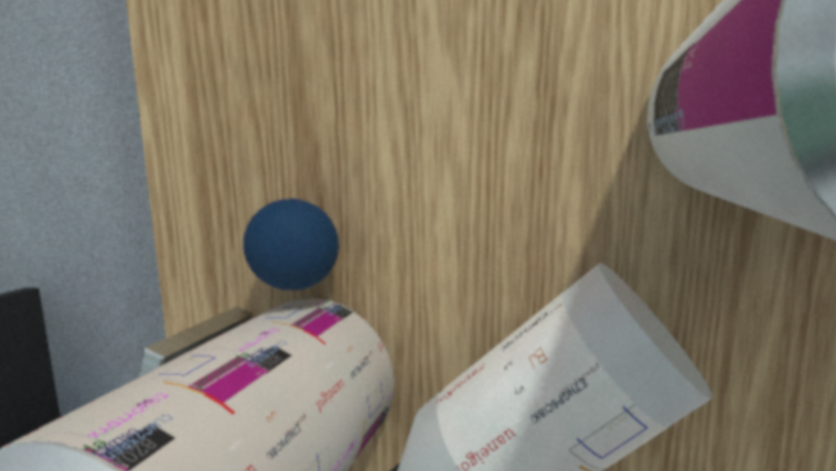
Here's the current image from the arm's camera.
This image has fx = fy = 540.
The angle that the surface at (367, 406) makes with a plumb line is 0 degrees.
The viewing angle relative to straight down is 19 degrees.
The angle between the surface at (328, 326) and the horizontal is 90 degrees.
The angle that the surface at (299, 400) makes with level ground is 90 degrees.
